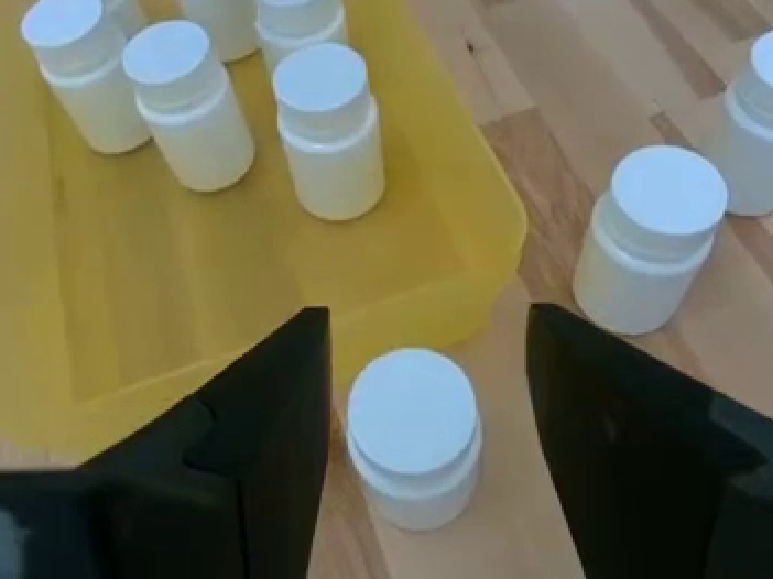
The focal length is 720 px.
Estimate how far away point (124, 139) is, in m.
0.340
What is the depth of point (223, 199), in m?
0.327
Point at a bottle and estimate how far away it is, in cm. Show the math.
Pixel: (657, 214)
Opposite edges: (592, 212), (700, 266)
Apparent size = √((700 − 592)² + (266 − 212)²) = 121 px
True size ≈ 3.9 cm
Distance from the camera = focal length × true size ÷ apparent size = 720 × 3.9 ÷ 121 = 23.2 cm
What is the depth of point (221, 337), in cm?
28.8
